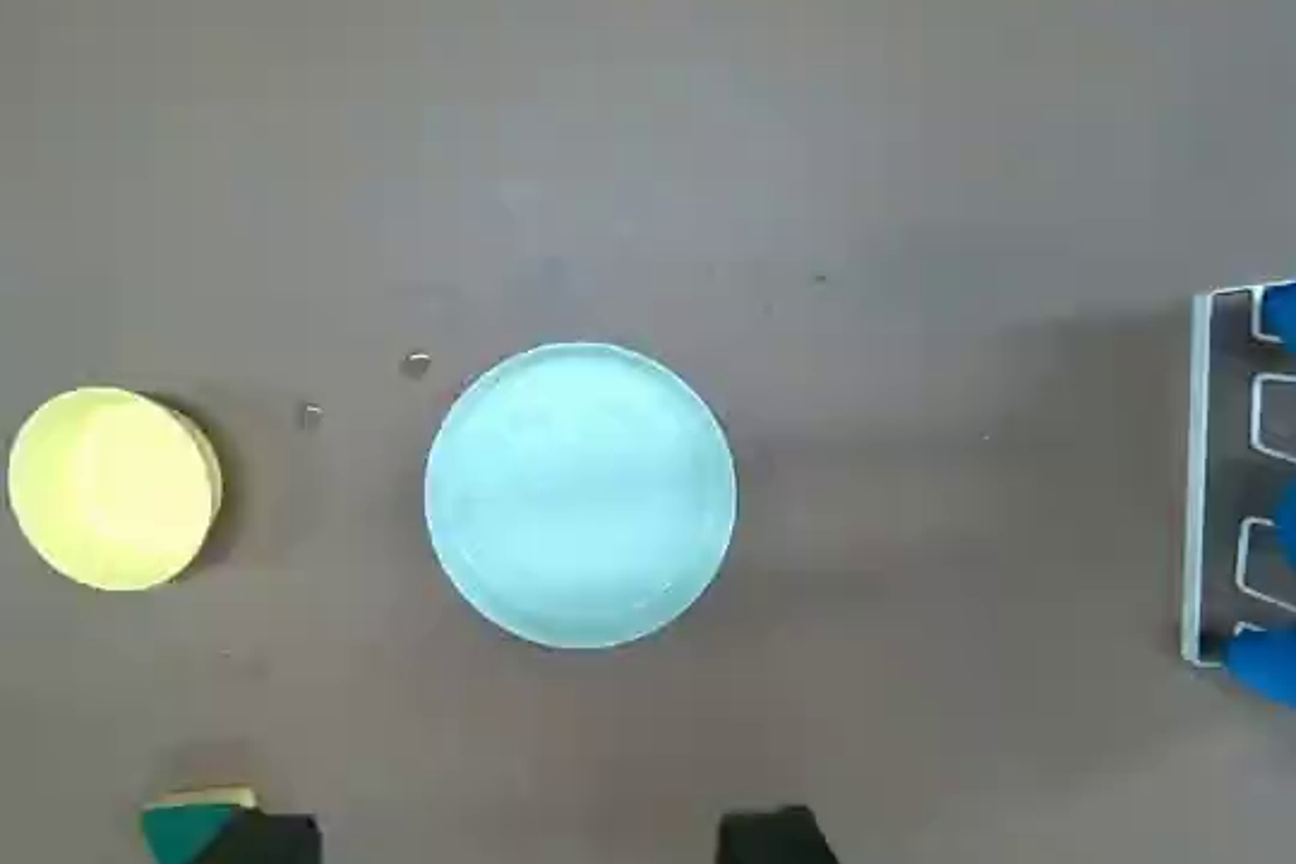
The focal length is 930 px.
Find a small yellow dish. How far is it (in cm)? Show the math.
Position in the image: (114, 488)
Endpoints: (67, 574), (153, 402)
Size in the image = sqrt((153 - 67)^2 + (574 - 402)^2) = 192 px
Real size ≈ 11.4 cm
Depth = focal length * real size / size in the image = 930 * 11.4 / 192 = 55.2 cm
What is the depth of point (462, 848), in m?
0.62
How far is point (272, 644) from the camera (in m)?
0.59
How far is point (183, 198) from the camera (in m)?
0.54
